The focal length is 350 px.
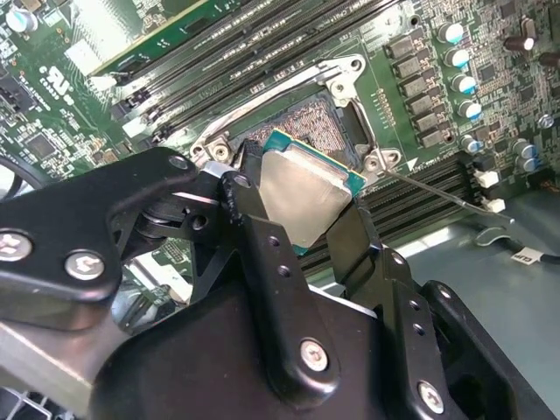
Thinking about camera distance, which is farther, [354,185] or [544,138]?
[544,138]

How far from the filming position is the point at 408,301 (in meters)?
0.09

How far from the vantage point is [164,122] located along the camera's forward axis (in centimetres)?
18.0

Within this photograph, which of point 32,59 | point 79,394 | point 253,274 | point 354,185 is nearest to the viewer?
point 79,394

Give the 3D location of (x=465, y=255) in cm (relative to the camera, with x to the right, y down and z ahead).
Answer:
(11.2, 2.8, 20.6)

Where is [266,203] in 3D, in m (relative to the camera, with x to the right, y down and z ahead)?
(-0.005, -0.002, 0.147)

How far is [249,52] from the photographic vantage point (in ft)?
0.54

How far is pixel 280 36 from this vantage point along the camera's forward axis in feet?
0.54

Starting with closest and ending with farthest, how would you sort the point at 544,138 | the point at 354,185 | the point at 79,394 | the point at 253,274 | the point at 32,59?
the point at 79,394
the point at 253,274
the point at 354,185
the point at 32,59
the point at 544,138

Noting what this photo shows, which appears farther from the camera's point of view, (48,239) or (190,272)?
(190,272)

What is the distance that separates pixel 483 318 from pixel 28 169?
25.5 centimetres

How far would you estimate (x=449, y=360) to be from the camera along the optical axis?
0.325ft

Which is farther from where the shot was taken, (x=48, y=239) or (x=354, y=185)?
(x=354, y=185)

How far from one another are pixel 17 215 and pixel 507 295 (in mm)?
203

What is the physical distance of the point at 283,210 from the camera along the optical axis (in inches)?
5.87

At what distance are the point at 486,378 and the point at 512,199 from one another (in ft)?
0.54

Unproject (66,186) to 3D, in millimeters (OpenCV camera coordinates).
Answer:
(-45, -5, 74)

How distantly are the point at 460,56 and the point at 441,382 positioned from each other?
15.1 centimetres

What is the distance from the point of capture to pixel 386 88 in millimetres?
178

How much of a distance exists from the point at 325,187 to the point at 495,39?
0.384ft

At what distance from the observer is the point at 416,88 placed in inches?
6.76

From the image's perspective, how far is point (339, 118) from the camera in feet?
0.60

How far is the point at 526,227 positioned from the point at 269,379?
19.7 cm
